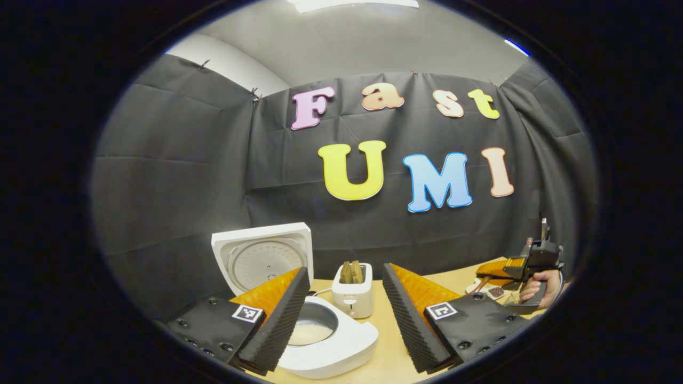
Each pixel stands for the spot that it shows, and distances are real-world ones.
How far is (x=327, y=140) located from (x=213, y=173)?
696 millimetres

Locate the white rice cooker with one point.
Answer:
(341, 346)

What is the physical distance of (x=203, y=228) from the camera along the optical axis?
0.65 meters

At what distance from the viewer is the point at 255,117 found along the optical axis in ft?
3.47

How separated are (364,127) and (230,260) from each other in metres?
0.92

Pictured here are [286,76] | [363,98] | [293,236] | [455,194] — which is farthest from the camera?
[286,76]

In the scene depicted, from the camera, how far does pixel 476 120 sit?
0.70 m

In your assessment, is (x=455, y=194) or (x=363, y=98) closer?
(x=455, y=194)

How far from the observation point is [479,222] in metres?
0.70

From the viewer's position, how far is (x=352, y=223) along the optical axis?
0.87 metres

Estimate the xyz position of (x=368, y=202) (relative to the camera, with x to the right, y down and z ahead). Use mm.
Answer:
(135, 49, 860)

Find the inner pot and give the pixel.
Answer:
[315,328]

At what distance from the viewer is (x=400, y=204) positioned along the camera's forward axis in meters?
0.82

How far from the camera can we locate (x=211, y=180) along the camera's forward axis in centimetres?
73.9

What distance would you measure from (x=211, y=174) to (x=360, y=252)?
96.5 centimetres

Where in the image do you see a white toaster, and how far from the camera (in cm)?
[352, 293], 45.8 cm

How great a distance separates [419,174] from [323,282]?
83.7cm

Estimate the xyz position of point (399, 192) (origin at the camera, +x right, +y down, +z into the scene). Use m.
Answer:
(0.292, -0.009, 0.824)

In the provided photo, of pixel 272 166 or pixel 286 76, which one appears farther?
pixel 286 76

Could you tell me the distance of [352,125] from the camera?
89.7 cm
